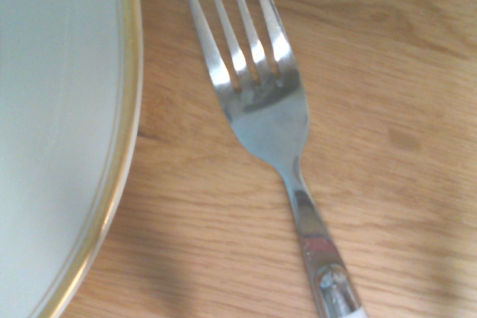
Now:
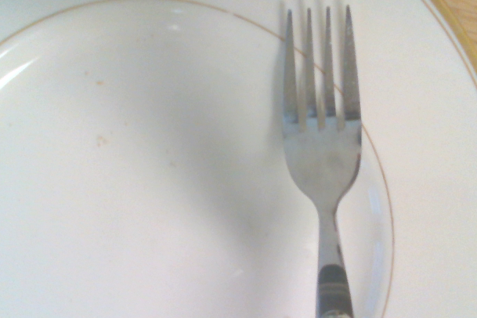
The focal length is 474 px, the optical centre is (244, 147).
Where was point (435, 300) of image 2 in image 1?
[42, 95]
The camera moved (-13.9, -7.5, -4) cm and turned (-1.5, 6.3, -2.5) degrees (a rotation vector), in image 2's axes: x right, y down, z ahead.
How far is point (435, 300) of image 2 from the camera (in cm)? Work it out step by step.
Same point in image 1: (42, 95)
Lens distortion: small
Without the rotation = (42, 95) rotated by (1.5, -6.3, 2.5) degrees = (-21, 69)
Parallax in x = -21 - 435 = -456 px
Pixels from centre = -21 - 244 = -265 px
Depth = (focal length * move right - pixels from centre * move ahead) / parallax = (474 * (-13.9) - (-265) * (-4)) / (-456) = (-6588.6 - 1060) / (-456) = -7648.6 / (-456) = 16.8 cm
